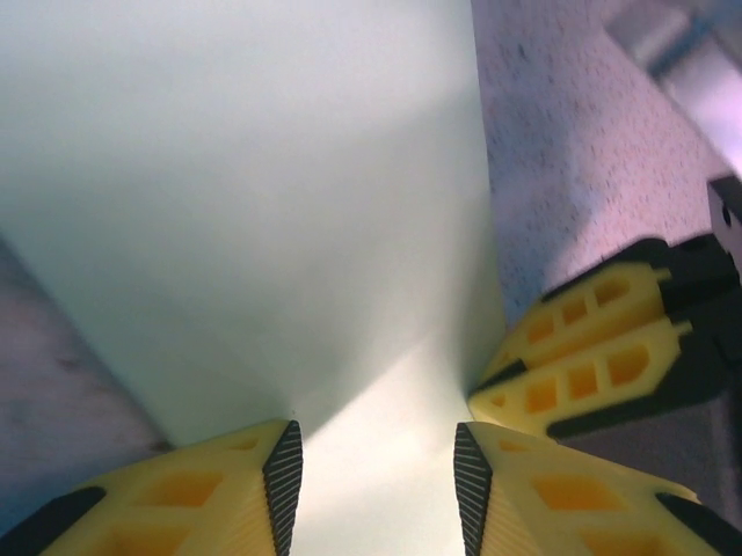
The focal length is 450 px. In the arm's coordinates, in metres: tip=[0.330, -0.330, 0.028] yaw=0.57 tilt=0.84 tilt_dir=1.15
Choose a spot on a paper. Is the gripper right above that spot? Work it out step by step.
Paper: pixel (291, 209)
Spot straight below the gripper: (329, 421)
Offset right in the picture ~ -0.011 m
Offset up in the picture ~ 0.048 m
Picture right, in the arm's axes = (cos(yaw), sin(yaw)) = (cos(0.57), sin(0.57)) = (0.842, 0.540)
Picture up, in the arm's axes = (-sin(yaw), cos(yaw)) = (-0.540, 0.842)
Move = offset right * picture right + offset up * picture up = -0.011 * (0.842, 0.540) + 0.048 * (-0.540, 0.842) = (-0.035, 0.034) m
Goal = tip + move = (0.330, -0.330) + (-0.035, 0.034) = (0.295, -0.296) m
Distance to move = sqrt((-0.035)**2 + 0.034**2) = 0.049 m
Lined up (within 0.02 m)? 0.049 >= 0.02, so no
